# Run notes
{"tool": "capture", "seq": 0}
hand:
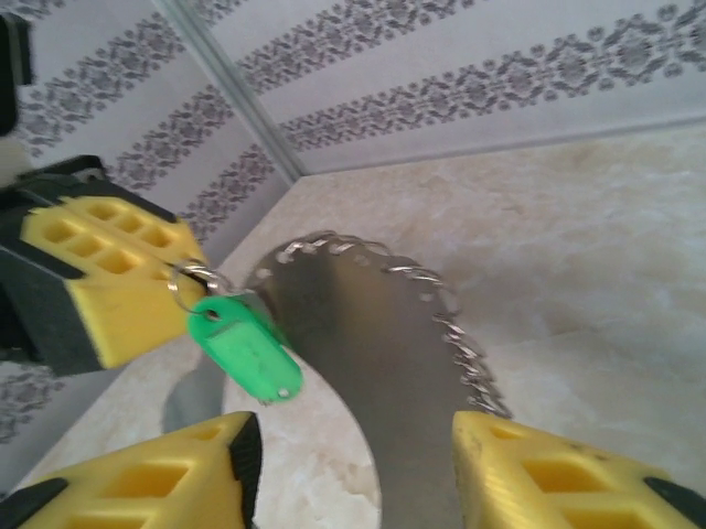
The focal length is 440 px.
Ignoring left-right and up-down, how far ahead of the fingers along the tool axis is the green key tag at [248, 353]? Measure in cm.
Approx. 4.5 cm.

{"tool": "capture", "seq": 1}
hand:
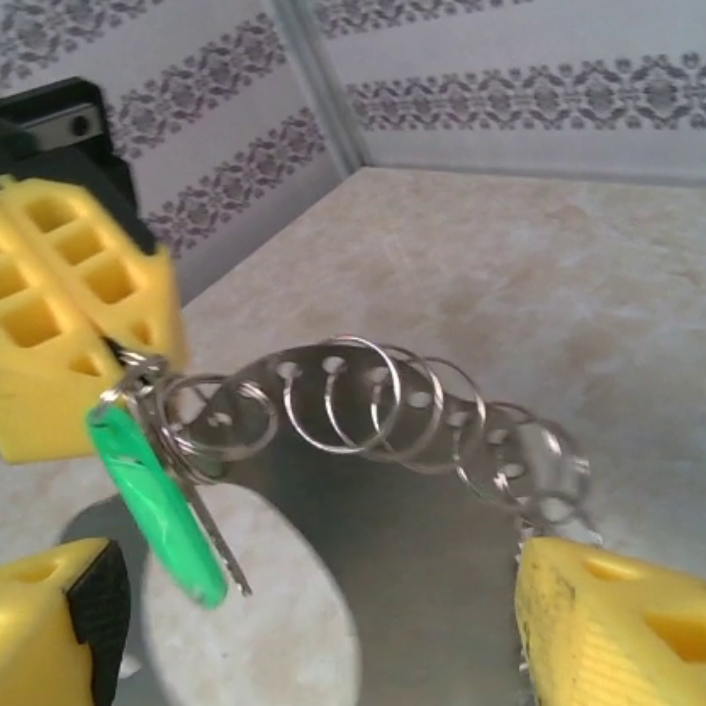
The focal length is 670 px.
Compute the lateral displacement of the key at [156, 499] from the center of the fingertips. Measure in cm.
Left by 3.1 cm.

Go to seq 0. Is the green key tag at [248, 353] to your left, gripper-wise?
Yes.

